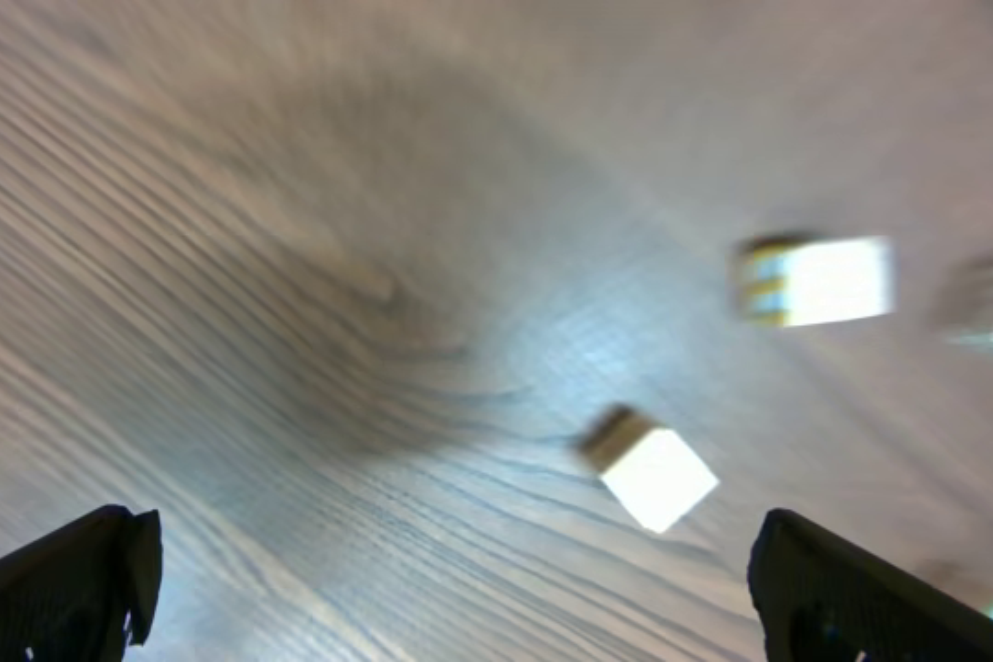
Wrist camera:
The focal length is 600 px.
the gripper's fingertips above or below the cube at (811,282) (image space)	Below.
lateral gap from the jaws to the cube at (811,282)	14.2 centimeters to the right.
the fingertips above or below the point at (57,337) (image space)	Below.
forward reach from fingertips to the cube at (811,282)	13.7 centimeters.
